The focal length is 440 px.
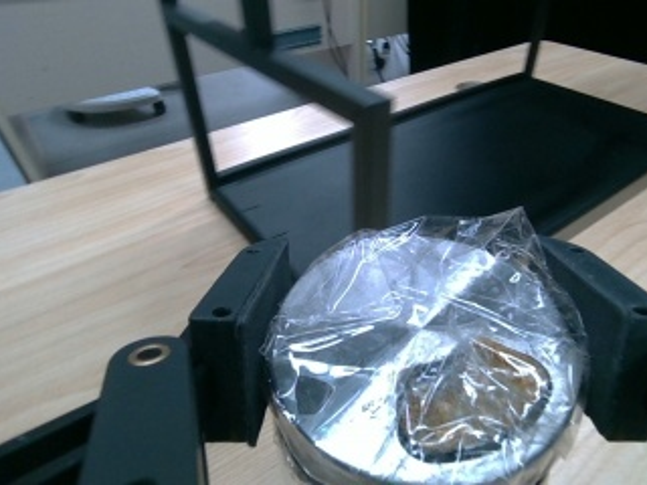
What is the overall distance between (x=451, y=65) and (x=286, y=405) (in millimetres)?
682

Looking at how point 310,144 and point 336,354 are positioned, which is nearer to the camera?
point 336,354

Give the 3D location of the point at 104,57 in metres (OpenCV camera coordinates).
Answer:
(-0.673, -0.572, 1.415)

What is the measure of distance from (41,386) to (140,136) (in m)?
1.931

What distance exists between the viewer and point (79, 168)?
1782mm

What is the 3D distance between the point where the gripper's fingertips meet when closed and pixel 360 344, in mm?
40

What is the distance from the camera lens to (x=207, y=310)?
76 millimetres

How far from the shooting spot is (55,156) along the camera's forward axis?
6.155ft

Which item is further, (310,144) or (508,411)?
(310,144)

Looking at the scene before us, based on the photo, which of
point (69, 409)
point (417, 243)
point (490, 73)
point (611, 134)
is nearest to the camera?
point (417, 243)

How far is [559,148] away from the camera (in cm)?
40.2

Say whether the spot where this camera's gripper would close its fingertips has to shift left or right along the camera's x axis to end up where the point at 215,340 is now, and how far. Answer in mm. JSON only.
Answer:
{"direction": "left", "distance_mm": 37}

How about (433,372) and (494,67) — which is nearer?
(433,372)

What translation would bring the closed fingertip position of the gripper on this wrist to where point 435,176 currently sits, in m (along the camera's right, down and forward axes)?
(0.079, -0.065, 0.265)

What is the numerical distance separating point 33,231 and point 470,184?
35.9cm

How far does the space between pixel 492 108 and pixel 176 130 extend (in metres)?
1.780

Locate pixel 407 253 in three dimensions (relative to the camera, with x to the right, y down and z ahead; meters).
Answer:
(0.017, 0.002, 0.089)

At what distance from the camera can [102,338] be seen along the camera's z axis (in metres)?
0.279

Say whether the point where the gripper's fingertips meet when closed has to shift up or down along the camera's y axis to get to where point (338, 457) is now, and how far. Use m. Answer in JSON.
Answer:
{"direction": "down", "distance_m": 0.024}

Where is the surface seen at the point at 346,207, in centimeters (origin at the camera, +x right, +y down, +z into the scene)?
(1.9, -2.8, 35.0)

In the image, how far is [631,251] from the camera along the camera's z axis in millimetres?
303

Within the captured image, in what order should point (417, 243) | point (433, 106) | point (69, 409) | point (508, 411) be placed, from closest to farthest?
point (508, 411) → point (417, 243) → point (69, 409) → point (433, 106)

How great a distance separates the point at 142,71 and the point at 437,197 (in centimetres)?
142.1

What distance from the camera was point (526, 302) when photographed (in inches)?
3.09

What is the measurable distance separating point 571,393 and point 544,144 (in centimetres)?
40.1

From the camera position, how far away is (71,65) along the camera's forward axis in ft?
4.544

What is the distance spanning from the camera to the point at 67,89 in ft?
4.645
